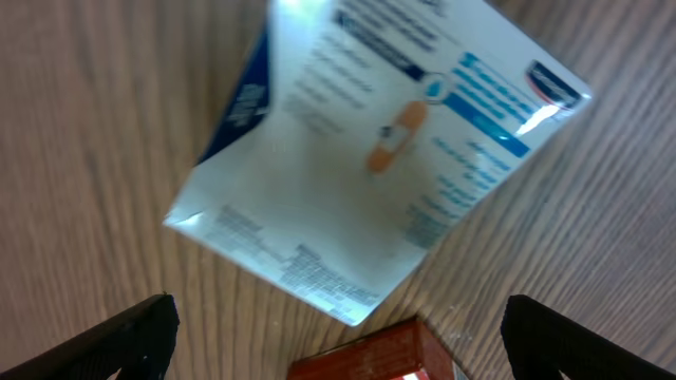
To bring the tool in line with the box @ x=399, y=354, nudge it right.
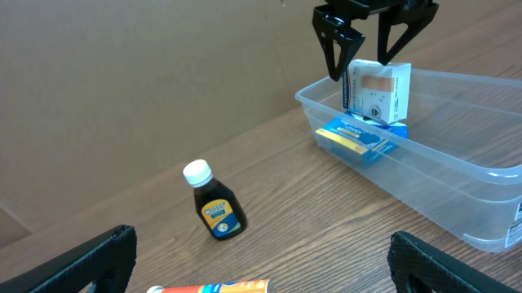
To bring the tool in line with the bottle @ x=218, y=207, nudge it left.
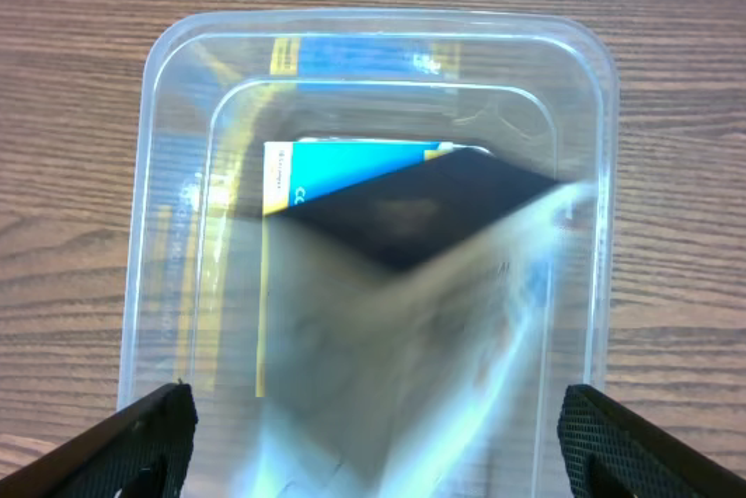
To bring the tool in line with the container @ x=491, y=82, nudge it right.
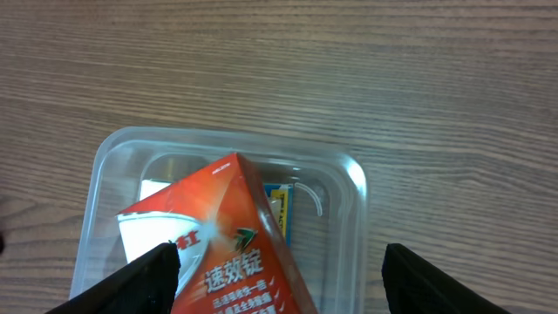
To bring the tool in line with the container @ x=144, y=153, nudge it left.
